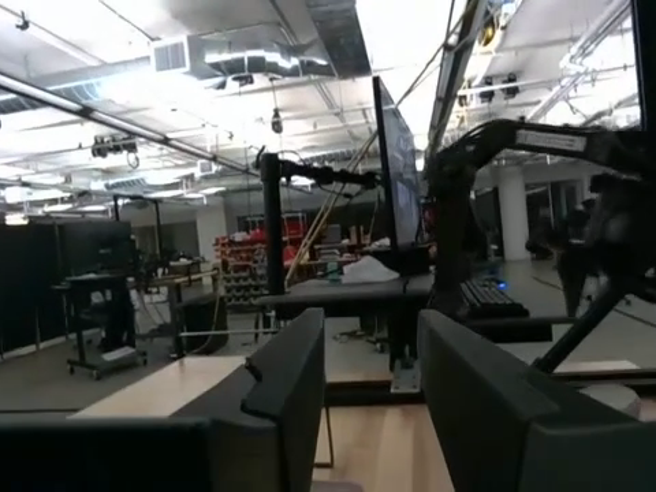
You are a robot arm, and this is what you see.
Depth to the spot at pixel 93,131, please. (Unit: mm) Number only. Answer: 4794
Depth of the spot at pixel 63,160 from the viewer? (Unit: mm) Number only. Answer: 4857
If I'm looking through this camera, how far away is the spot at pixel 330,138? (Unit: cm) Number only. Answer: 495
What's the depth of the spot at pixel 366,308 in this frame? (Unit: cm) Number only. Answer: 101
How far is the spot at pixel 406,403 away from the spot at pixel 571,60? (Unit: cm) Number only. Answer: 440
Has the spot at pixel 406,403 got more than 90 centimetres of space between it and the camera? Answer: no
